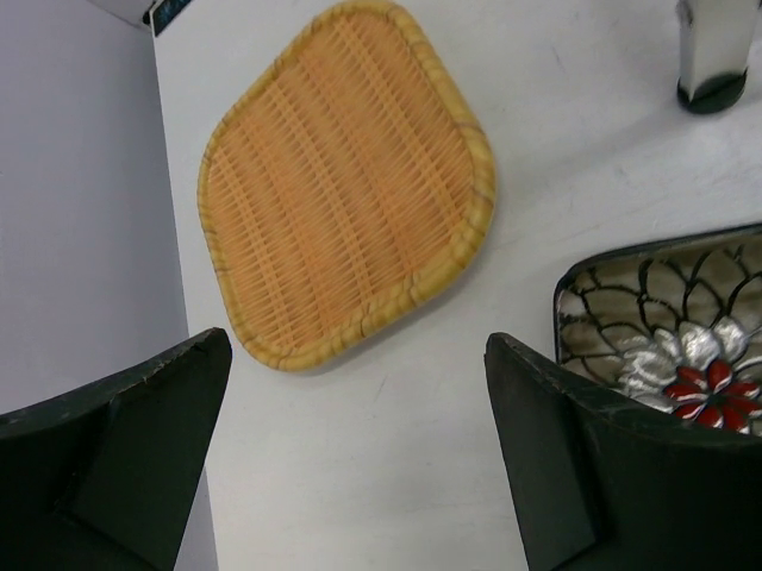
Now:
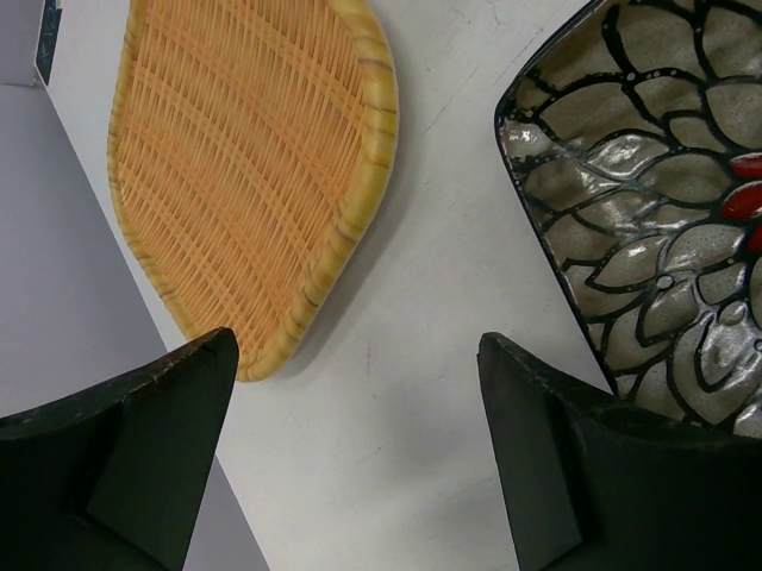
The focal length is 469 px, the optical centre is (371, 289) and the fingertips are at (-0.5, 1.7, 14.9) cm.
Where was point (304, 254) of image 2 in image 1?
[367, 294]
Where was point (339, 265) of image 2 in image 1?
[396, 316]
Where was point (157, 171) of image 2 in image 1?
[250, 168]
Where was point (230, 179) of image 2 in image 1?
[317, 205]
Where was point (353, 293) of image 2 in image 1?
[388, 335]
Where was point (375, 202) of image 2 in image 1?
[443, 287]
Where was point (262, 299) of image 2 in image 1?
[311, 310]
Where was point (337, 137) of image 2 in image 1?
[429, 225]
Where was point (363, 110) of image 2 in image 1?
[460, 220]
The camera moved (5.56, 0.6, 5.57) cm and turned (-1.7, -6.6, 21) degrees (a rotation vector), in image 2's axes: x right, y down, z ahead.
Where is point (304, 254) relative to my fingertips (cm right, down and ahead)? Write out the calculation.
Same point in image 1: (367, 294)
Lens distortion: small
Corrected for the turn = (367, 294) rotated by (1.7, 6.6, -21) degrees = (420, 272)
Disparity in x = 420 - 304 = 116 px
Pixels from centre = 420 - 371 = 49 px
Depth = (focal length × move right - pixels from centre × move ahead) / disparity = (469 × 5.56 - 49 × 5.57) / 116 = (2607.64 - 272.93) / 116 = 2334.71 / 116 = 20.1 cm
Right of the camera = (x - centre x) × depth / focal length = (304 - 371) × 20.1 / 469 = -2.9 cm
Down from the camera = (y - centre y) × depth / focal length = (254 - 289) × 20.1 / 469 = -1.5 cm
Offset = (right, down, depth) - fingertips = (-2.9, -1.5, 20.1) - (-0.5, 1.7, 14.9) = (-2.4, -3.2, 5.2) cm
Between the fingers? no
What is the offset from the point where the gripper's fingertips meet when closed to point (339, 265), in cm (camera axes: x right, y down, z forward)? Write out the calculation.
Same point in image 1: (396, 316)
Lens distortion: small
Corrected for the turn = (396, 316) rotated by (1.7, 6.6, -21) degrees = (455, 282)
Disparity in x = 455 - 339 = 116 px
Pixels from centre = 455 - 371 = 84 px
Depth = (focal length × move right - pixels from centre × move ahead) / disparity = (469 × 5.56 - 84 × 5.57) / 116 = (2607.64 - 467.88) / 116 = 2139.76 / 116 = 18.4 cm
Right of the camera = (x - centre x) × depth / focal length = (339 - 371) × 18.4 / 469 = -1.3 cm
Down from the camera = (y - centre y) × depth / focal length = (265 - 289) × 18.4 / 469 = -0.9 cm
Offset = (right, down, depth) - fingertips = (-1.3, -0.9, 18.4) - (-0.5, 1.7, 14.9) = (-0.8, -2.6, 3.5) cm
Between the fingers? no
